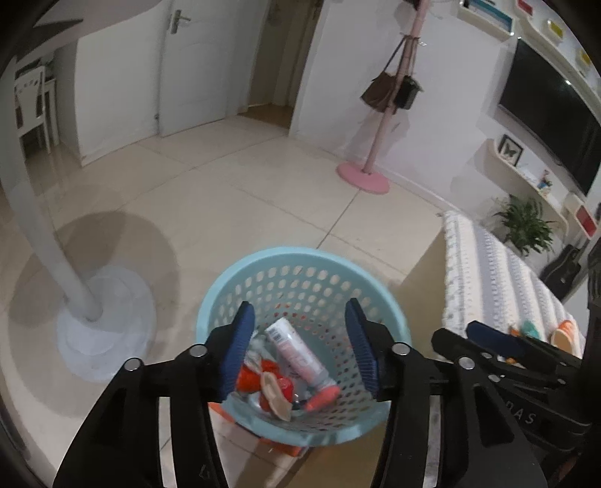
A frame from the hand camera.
depth to the light blue perforated basket at (240, 277) (meters): 0.31
range to point (168, 228) (meters): 0.77
point-to-point distance the light blue perforated basket at (240, 277)–the pink coat stand at (364, 176) (meters): 1.32
point (385, 142) distance from viewpoint (meters): 1.45
